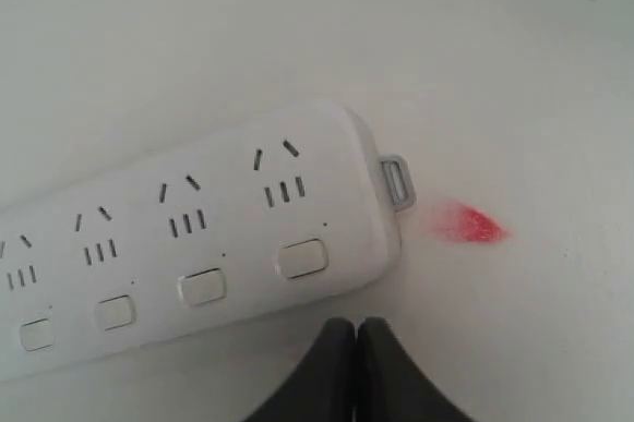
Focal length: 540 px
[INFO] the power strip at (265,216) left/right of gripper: left
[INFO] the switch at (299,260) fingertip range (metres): 0.078
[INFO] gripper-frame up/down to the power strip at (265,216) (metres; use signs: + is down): -0.011
